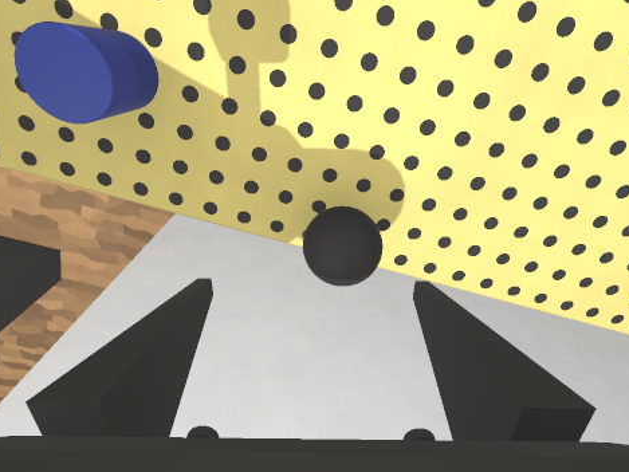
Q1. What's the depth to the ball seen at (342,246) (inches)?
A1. 5.9

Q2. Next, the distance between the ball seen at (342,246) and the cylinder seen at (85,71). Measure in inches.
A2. 5.0

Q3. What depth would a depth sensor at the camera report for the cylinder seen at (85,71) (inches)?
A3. 4.5

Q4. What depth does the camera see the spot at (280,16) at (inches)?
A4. 5.3

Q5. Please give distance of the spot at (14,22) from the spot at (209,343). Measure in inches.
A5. 16.1

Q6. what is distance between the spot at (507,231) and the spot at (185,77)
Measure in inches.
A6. 7.9

